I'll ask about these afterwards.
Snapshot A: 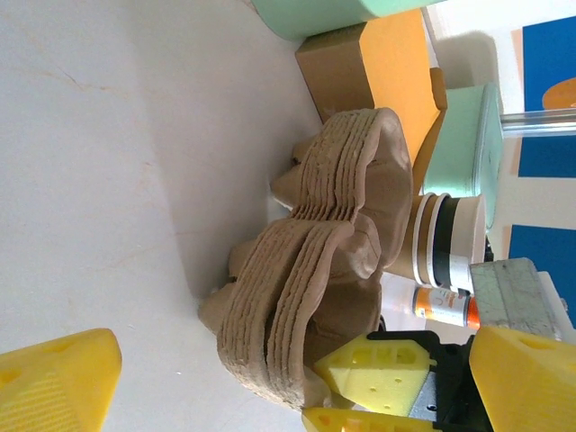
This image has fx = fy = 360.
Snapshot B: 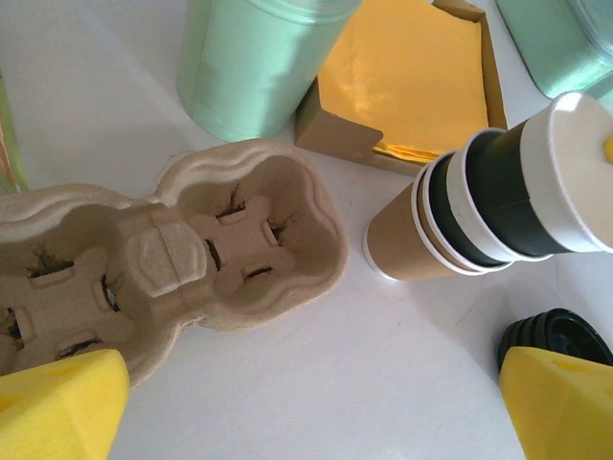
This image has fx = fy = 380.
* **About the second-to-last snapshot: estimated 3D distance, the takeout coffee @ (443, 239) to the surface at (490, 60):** 54.8 centimeters
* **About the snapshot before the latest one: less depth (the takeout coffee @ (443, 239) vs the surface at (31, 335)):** the surface at (31, 335)
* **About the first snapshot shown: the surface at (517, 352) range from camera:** 7.6 centimeters
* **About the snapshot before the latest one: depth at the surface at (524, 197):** 75.4 centimeters
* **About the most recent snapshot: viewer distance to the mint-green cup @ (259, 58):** 23.4 centimeters
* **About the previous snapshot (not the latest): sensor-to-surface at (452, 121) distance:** 61.4 centimeters
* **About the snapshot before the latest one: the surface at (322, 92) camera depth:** 30.5 centimeters
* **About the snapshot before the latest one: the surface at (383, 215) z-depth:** 26.5 centimeters
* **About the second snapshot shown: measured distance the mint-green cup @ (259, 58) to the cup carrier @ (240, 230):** 11.0 centimeters
